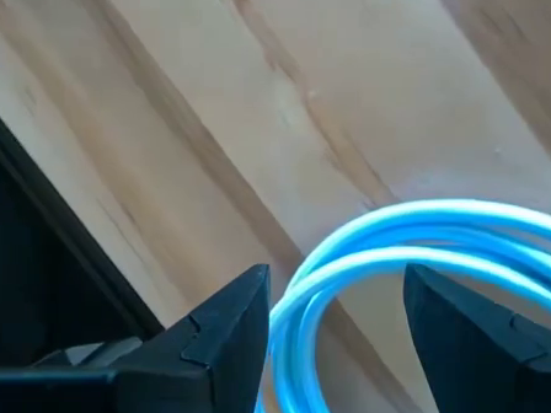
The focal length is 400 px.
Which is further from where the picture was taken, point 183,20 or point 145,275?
point 145,275

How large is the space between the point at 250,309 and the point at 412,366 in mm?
110

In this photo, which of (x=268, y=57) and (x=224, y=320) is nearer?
(x=224, y=320)

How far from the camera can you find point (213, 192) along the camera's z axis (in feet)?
0.572

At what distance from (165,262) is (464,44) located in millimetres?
162

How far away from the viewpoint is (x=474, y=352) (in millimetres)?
68

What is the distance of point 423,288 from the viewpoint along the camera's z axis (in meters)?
0.088

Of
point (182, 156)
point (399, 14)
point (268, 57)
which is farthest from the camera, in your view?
point (182, 156)

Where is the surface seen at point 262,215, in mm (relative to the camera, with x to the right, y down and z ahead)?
(-5, 4, 167)

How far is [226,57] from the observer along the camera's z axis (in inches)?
5.87

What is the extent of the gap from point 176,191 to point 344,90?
3.57 inches

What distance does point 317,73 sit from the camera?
13.6cm

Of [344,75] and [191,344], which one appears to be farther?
[344,75]

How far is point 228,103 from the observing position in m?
0.156

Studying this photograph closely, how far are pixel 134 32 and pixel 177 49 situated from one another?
0.021 metres

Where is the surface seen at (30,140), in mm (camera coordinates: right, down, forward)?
(-129, -35, 219)

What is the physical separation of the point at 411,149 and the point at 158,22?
108mm

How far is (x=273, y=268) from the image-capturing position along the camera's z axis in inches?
6.91

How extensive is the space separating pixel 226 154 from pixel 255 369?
97 millimetres

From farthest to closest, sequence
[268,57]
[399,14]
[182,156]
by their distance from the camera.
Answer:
[182,156], [268,57], [399,14]

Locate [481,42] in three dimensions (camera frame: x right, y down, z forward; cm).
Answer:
(5.9, -4.7, 11.0)

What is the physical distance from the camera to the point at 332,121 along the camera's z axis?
0.456 feet

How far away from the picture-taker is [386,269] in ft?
0.459
